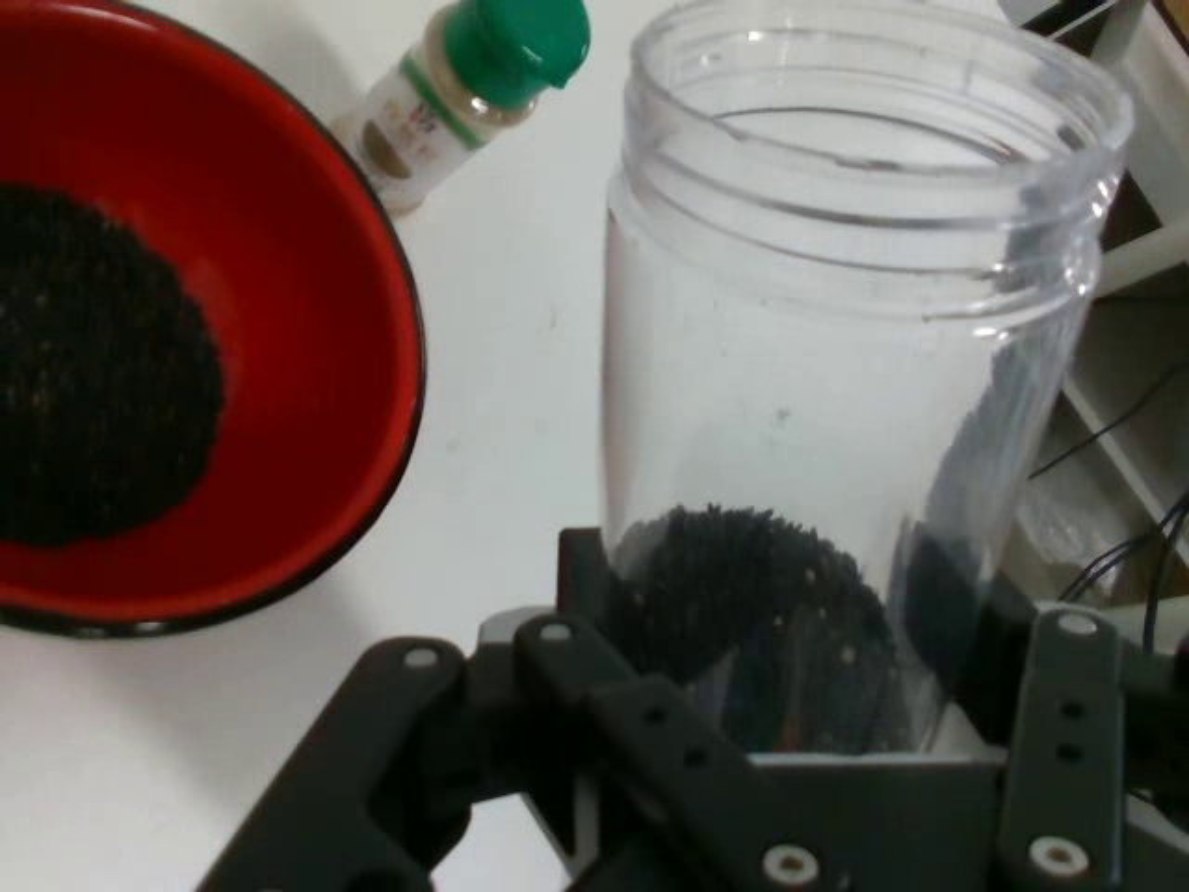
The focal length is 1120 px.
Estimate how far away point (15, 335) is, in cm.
29.8
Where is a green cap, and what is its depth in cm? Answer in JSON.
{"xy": [472, 82], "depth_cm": 32.2}
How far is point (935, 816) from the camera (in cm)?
10.8
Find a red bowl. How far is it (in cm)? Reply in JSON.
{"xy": [279, 261], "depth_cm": 33.0}
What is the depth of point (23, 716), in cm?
28.5
